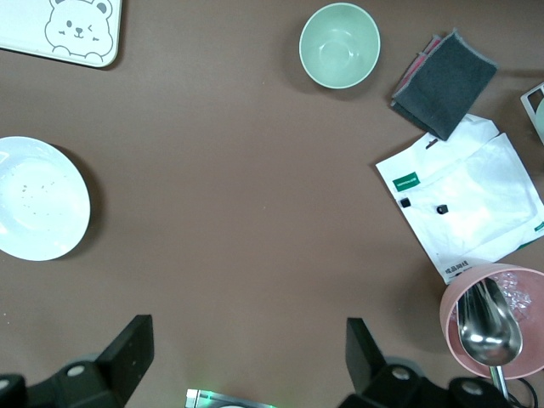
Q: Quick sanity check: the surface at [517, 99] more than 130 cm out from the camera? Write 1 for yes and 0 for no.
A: 0
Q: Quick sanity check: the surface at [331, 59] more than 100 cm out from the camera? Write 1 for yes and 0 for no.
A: 0
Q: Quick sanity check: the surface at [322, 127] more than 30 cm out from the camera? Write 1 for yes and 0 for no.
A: 1
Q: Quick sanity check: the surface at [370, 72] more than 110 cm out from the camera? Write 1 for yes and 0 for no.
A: 0
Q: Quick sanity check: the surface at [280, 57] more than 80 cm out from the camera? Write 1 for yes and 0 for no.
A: 0
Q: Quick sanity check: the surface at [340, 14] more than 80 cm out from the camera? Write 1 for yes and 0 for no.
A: 0
